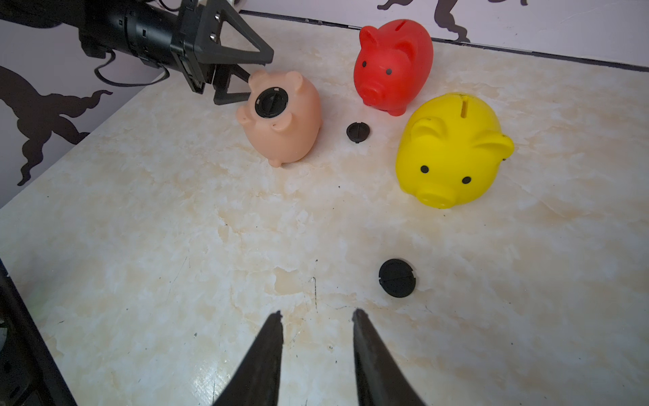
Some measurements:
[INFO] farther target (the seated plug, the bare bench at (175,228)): the bare bench
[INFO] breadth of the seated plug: 4.4 cm
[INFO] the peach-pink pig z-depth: 27.1 cm
